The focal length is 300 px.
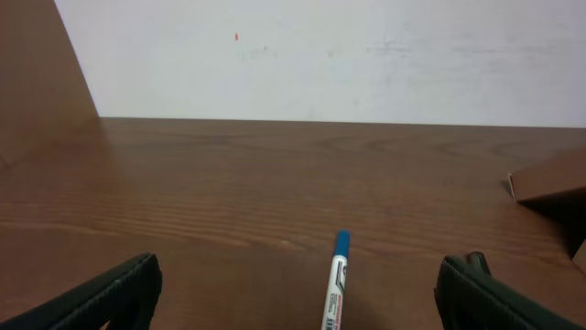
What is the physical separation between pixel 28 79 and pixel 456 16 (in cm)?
77.7

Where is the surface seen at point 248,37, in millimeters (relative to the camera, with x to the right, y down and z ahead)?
(-90, -248, 573)

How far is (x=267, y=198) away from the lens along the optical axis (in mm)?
415

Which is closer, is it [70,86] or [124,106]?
[70,86]

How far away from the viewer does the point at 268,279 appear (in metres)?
0.297

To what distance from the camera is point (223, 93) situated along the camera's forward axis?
2.108ft

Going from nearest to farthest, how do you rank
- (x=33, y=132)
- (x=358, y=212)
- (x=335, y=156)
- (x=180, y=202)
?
(x=358, y=212), (x=180, y=202), (x=335, y=156), (x=33, y=132)

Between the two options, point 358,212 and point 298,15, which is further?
point 298,15

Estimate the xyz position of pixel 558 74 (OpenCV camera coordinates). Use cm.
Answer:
(46.9, -16.2, 52.3)

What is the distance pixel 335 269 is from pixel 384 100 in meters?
0.411

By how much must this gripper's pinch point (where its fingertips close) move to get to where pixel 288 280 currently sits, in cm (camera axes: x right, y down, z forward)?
(-0.5, 8.0, 19.9)

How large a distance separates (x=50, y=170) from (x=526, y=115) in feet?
2.880

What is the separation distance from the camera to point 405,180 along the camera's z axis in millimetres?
438

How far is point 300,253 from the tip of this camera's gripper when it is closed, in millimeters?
238

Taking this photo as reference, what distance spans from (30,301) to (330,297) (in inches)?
11.35

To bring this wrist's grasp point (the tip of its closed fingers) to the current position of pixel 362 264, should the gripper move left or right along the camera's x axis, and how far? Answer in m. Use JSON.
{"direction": "right", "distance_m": 0.070}

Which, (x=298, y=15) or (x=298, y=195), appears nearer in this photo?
(x=298, y=195)

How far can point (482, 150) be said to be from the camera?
0.502 m

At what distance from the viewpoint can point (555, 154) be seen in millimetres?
480

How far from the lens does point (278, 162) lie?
1.634 ft

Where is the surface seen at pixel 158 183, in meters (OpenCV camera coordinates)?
(-0.210, 0.028, 0.458)

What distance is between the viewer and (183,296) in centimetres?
28.3

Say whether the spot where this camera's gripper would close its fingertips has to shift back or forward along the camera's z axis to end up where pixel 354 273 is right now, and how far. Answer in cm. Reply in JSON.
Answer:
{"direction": "forward", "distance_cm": 20.3}

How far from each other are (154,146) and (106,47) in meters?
0.257

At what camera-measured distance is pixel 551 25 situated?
487 millimetres

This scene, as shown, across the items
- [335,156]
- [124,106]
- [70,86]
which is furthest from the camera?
[124,106]

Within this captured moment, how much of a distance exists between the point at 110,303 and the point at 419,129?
23.62 inches
